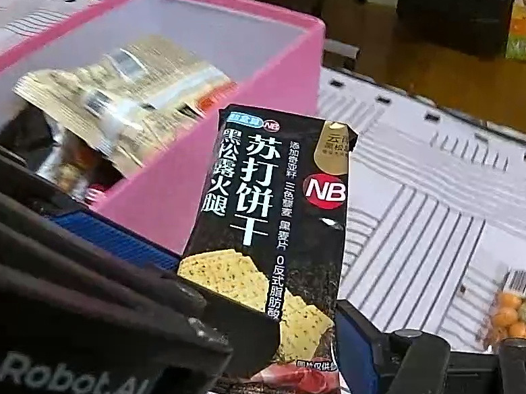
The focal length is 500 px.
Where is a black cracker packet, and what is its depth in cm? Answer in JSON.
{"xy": [268, 235], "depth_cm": 15.7}
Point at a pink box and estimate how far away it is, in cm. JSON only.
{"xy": [212, 28], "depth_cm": 46.7}
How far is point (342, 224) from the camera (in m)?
0.16
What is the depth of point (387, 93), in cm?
52.1
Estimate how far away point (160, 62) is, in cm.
37.7
